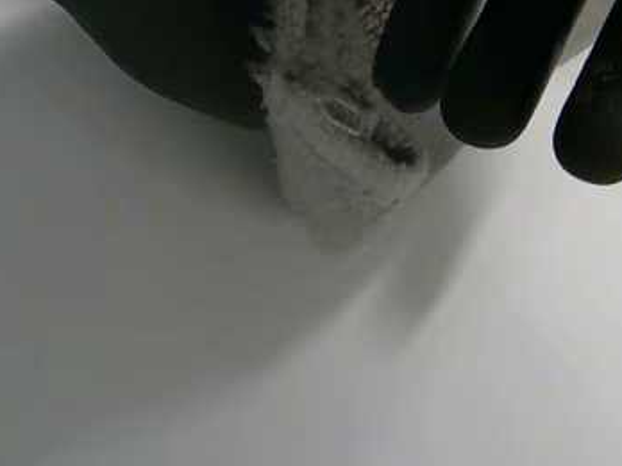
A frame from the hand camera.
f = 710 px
- how about the spot at (524,461), is it farther than 7 cm from the camera
Reply YES or NO.
= YES
- Give the depth of the spot at (133,166) relative to the camera. Answer in cm.
= 14.0
- Estimate how far from the lens the spot at (27,45) is. Answer in cm.
= 13.9
- From this vantage point, how far off is the spot at (560,297) (cm)?
= 19.0
- i need the depth for the spot at (474,441)
Answer in cm.
= 15.6
- Next, the distance between the spot at (133,166) and the spot at (474,441). Answer in cm.
= 9.3
